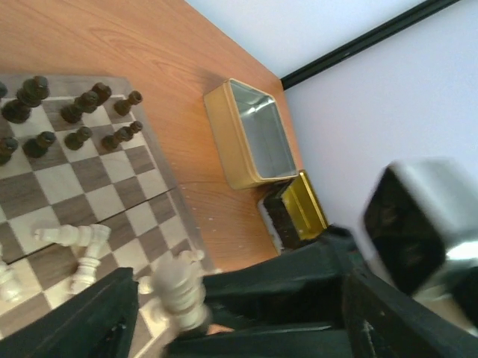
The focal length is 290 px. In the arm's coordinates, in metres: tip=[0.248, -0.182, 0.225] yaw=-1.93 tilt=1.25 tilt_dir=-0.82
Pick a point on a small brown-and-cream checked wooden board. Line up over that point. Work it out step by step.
Small brown-and-cream checked wooden board: at (123, 189)
Spot straight below the gripper: (197, 294)
Error right in the image ≈ 0.050 m (measured in the arm's xy plane; from this camera angle, the point appears left of the landing spot)
Error up in the image ≈ 0.128 m
Image right, in the arm's axes = (cos(yaw), sin(yaw)) = (cos(-1.93), sin(-1.93)) = (-0.352, -0.936)
Image up, in the arm's axes = (-sin(yaw), cos(yaw)) = (0.936, -0.352)
Move = error right * image right + error up * image up = 0.050 * (-0.352, -0.936) + 0.128 * (0.936, -0.352) = (0.102, -0.092) m
Target = tip + move = (0.248, -0.182) + (0.102, -0.092) = (0.350, -0.274) m
Length of the move = sqrt(0.102^2 + (-0.092)^2) = 0.137 m
Lined up before the move (within 0.02 m)? 0.137 >= 0.02, so no
